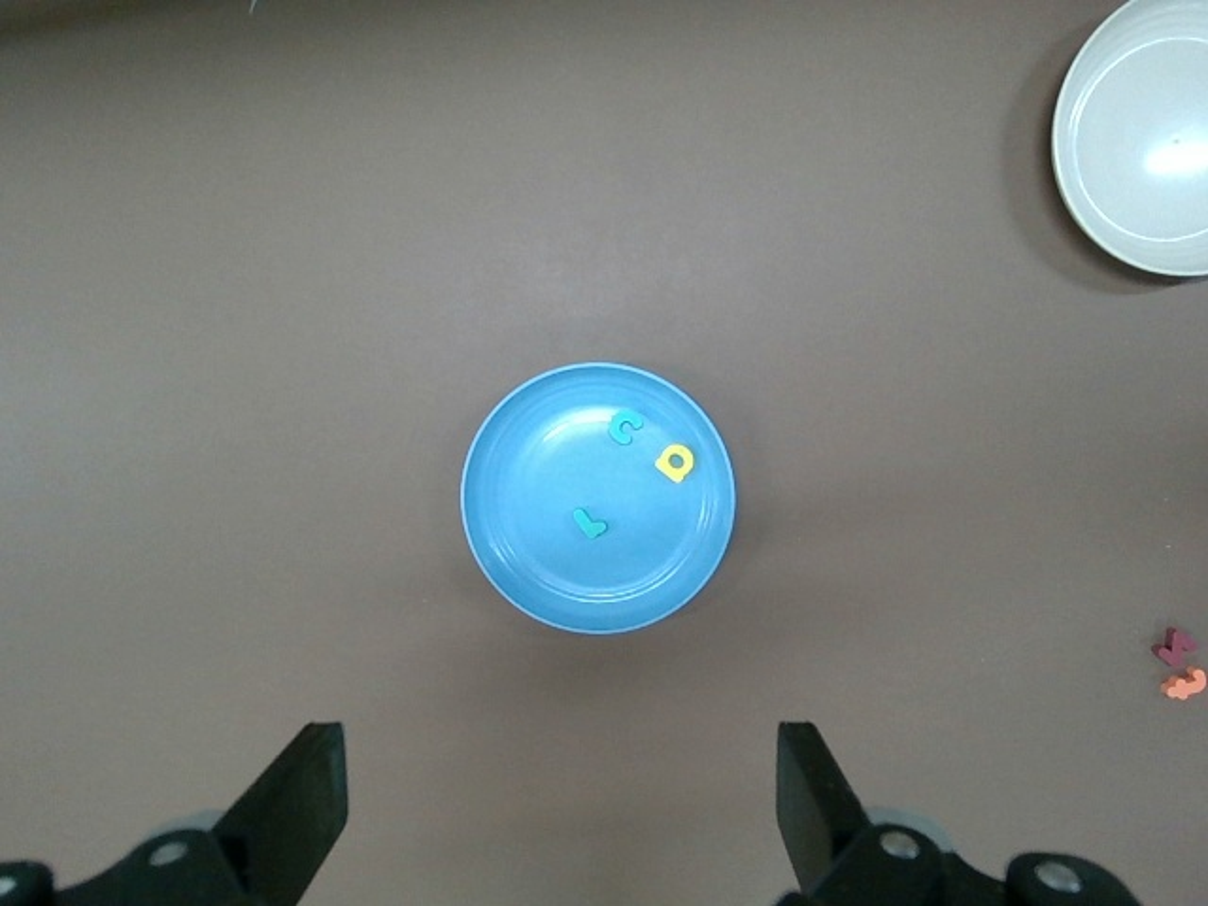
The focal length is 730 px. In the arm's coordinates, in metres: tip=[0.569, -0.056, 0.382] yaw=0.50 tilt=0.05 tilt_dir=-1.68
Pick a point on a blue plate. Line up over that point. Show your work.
Blue plate: pixel (597, 480)
Going straight down, the gripper lands at: (610, 480)
Error right in the image ≈ -0.010 m
Error up in the image ≈ 0.001 m
Image right, in the arm's axes = (cos(yaw), sin(yaw)) = (cos(0.50), sin(0.50)) = (0.878, 0.479)
Image up, in the arm's axes = (-sin(yaw), cos(yaw)) = (-0.479, 0.878)
Move = error right * image right + error up * image up = -0.010 * (0.878, 0.479) + 0.001 * (-0.479, 0.878) = (-0.009, -0.004) m
Goal = tip + move = (0.569, -0.056) + (-0.009, -0.004) = (0.560, -0.060) m
Length of the move = sqrt((-0.009)^2 + (-0.004)^2) = 0.010 m
Lined up before the move (within 0.02 m)? 0.010 < 0.02, so yes
